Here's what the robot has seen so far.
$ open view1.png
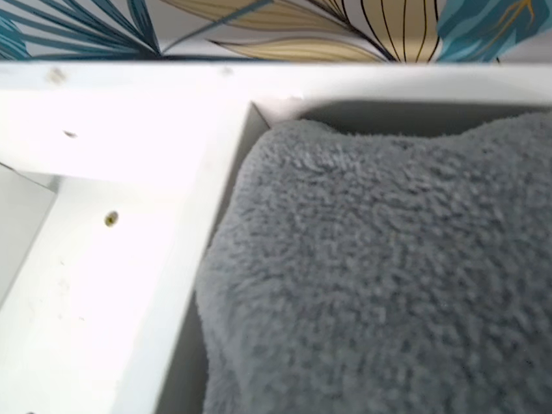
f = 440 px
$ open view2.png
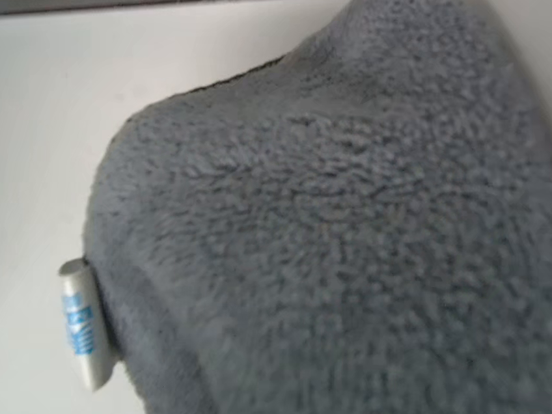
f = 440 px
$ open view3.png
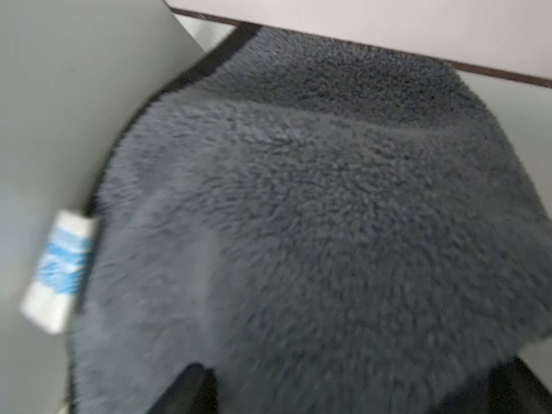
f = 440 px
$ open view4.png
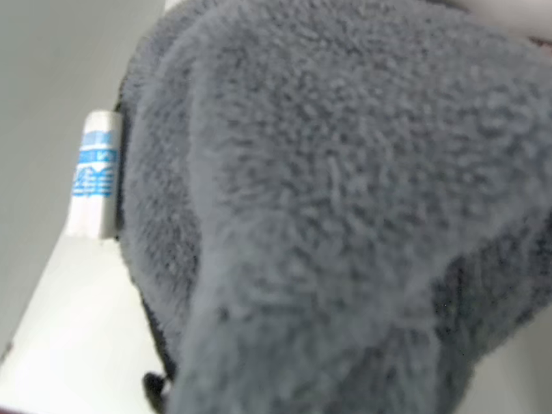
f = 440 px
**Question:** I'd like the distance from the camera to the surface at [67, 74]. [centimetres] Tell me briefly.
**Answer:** Looks like 14 centimetres.

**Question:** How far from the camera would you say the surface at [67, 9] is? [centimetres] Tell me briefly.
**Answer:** Approximately 13 centimetres.

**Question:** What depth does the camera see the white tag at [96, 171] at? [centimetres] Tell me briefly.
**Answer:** Somewhere near 11 centimetres.

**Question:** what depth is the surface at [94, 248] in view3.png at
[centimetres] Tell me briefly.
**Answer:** 14 centimetres.

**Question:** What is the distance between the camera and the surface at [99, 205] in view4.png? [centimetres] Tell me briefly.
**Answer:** The surface at [99, 205] in view4.png sits about 11 centimetres away.

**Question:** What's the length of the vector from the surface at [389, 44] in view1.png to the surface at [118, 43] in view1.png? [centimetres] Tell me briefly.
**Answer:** It's about 38 centimetres.

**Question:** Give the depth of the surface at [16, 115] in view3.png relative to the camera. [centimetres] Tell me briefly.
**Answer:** It's roughly 12 centimetres from the lens.

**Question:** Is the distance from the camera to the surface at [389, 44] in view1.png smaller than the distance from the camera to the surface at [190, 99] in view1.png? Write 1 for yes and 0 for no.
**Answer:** 0

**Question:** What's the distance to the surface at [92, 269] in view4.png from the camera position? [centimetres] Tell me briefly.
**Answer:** 16 centimetres, roughly.

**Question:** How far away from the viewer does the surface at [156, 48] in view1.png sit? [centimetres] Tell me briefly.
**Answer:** I'd say 61 centimetres.

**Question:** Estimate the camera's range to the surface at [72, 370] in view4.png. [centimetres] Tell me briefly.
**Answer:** The camera is 15 centimetres from the surface at [72, 370] in view4.png.

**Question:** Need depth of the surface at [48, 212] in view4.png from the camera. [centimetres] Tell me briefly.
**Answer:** The depth is 15 centimetres.

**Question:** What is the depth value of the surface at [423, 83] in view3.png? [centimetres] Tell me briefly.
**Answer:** 12 centimetres, roughly.

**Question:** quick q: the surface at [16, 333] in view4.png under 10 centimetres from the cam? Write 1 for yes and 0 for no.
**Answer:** 0

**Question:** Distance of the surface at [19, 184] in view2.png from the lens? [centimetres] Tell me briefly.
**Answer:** About 18 centimetres from the camera.

